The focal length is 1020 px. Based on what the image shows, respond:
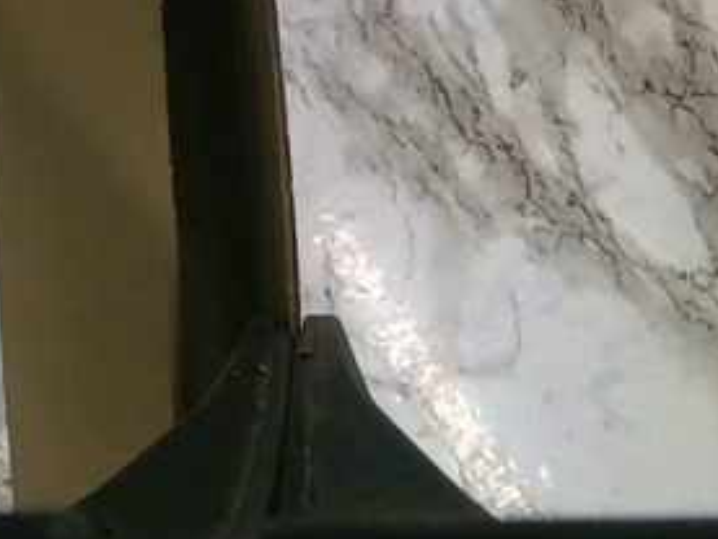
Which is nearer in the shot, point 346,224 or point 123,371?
point 123,371

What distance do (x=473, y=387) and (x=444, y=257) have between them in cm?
4.1

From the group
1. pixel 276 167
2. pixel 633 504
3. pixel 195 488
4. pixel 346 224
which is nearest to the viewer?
pixel 195 488

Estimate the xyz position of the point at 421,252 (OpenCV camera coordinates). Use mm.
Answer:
(19, -5, 309)

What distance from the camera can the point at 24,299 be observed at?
16.2 centimetres

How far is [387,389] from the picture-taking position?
1.020 feet

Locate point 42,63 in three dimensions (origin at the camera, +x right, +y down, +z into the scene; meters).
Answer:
(-0.049, -0.032, 0.156)

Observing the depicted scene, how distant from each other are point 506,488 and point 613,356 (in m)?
0.053

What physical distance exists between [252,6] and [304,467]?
0.077 m

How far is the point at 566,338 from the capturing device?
1.052ft

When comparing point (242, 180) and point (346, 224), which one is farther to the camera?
point (346, 224)

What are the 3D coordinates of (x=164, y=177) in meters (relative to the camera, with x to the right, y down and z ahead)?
(-0.030, -0.014, 0.154)

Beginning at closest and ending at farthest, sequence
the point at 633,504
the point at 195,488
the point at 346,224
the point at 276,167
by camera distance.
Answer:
the point at 195,488
the point at 276,167
the point at 346,224
the point at 633,504

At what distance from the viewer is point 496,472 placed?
320 millimetres

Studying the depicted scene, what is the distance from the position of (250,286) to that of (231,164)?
1.9 cm

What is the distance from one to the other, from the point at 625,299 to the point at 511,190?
0.051 meters

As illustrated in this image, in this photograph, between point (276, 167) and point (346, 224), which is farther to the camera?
point (346, 224)

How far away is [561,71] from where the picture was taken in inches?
12.33

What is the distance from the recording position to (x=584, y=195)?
0.318 metres

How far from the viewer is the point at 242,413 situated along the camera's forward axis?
0.105 metres

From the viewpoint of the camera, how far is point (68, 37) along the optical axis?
0.155 m

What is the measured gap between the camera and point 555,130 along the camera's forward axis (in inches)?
12.38

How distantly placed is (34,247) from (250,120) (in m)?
0.040
